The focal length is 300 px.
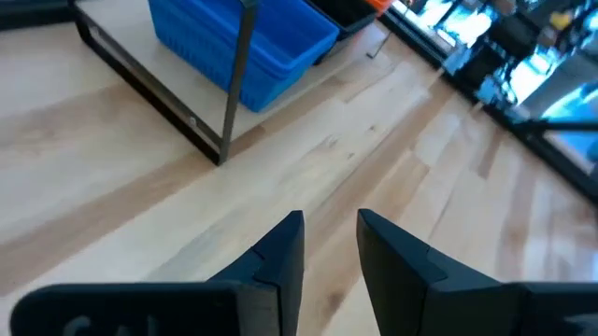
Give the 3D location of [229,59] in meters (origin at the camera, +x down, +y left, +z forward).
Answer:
(-0.099, 0.065, 0.268)

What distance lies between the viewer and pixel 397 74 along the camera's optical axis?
57.4cm

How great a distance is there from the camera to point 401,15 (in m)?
0.708

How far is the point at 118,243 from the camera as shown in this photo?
0.230m

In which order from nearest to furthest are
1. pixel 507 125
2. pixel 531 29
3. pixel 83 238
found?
pixel 83 238 → pixel 531 29 → pixel 507 125

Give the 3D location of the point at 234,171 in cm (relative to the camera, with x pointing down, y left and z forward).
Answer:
(0.0, 6.9, 30.8)

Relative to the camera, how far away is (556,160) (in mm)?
620

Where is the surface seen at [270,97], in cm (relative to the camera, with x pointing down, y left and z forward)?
(-7.0, 3.0, 28.8)

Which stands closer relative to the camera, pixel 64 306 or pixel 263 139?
pixel 64 306

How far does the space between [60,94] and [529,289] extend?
1.169 ft

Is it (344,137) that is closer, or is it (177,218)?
(177,218)

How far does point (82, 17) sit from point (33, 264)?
24.5 centimetres

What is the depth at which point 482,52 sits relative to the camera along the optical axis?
0.603 meters

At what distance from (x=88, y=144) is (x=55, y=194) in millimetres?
52

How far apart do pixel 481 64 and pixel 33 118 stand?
717 millimetres

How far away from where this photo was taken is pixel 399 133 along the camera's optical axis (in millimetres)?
466

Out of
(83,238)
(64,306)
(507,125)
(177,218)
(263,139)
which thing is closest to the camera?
(64,306)

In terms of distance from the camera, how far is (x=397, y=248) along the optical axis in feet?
0.242

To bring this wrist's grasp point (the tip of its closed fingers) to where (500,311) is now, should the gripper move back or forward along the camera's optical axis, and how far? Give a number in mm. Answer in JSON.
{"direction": "back", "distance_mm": 70}

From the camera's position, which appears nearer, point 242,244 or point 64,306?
point 64,306

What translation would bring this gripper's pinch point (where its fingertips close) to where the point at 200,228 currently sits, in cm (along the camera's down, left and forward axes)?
(3.1, 9.9, 15.3)

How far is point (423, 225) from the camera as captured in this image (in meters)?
0.379

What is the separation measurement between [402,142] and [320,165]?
0.545ft

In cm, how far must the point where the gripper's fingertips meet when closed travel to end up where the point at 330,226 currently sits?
21.4

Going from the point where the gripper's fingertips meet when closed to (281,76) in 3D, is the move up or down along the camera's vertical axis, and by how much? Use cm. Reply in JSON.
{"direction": "up", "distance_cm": 9.7}

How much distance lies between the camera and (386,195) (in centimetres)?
38.0

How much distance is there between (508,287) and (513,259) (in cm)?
47.4
